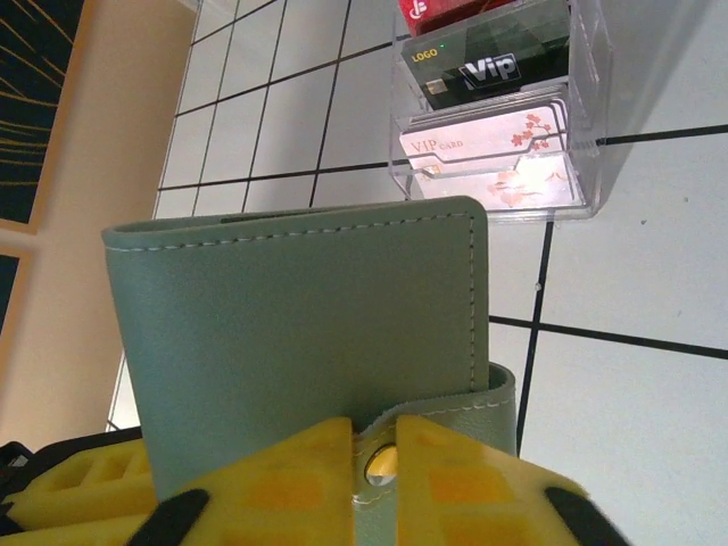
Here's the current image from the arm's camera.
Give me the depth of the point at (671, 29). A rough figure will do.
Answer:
0.22 m
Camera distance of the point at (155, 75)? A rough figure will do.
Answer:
0.64 m
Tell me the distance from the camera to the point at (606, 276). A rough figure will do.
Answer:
0.22 m
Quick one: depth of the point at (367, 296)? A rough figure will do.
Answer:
0.08 m
